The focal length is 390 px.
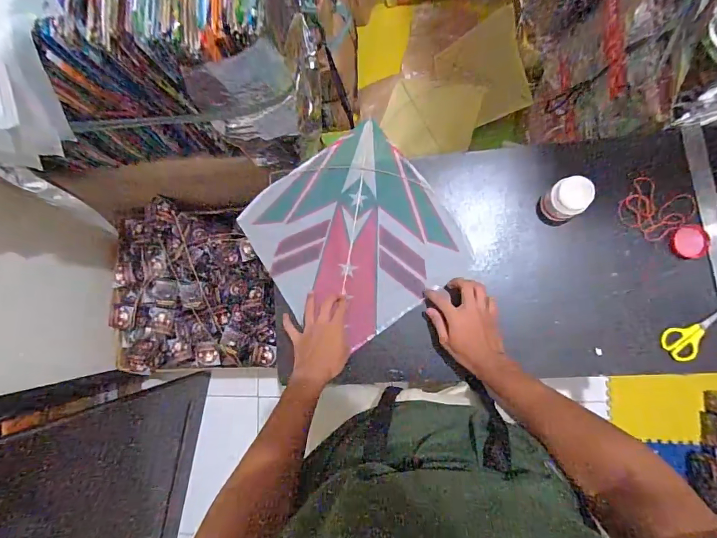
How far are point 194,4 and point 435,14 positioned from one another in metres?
1.297

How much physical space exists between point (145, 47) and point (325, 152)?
1.123ft

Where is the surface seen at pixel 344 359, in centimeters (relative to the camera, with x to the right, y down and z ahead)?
(-2.2, 14.0, 60.8)

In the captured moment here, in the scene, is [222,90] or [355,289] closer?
[222,90]

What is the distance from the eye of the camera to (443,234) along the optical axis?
0.697 m

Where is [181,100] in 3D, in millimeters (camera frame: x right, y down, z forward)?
(-256, -243, 568)

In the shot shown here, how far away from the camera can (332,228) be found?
73.0 cm

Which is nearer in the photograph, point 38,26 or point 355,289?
point 38,26

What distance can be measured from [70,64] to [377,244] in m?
0.495

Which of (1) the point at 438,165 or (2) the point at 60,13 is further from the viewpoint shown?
(1) the point at 438,165

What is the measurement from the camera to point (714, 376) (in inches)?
48.45

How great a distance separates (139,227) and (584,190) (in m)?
1.029

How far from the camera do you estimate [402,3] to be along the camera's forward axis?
59.75 inches

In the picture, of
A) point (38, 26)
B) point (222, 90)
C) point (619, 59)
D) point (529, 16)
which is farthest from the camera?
point (529, 16)

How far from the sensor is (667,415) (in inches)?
52.12

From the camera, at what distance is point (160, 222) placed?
104.4 centimetres

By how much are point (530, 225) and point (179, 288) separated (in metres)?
0.859

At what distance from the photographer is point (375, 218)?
28.26 inches

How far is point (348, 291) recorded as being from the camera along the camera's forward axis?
2.319 feet

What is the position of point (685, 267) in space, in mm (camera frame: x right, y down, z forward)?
(530, -2, 637)

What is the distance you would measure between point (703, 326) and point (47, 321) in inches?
54.92

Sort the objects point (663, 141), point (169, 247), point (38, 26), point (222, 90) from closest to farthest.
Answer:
point (38, 26) < point (222, 90) < point (663, 141) < point (169, 247)

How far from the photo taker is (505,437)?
0.432m
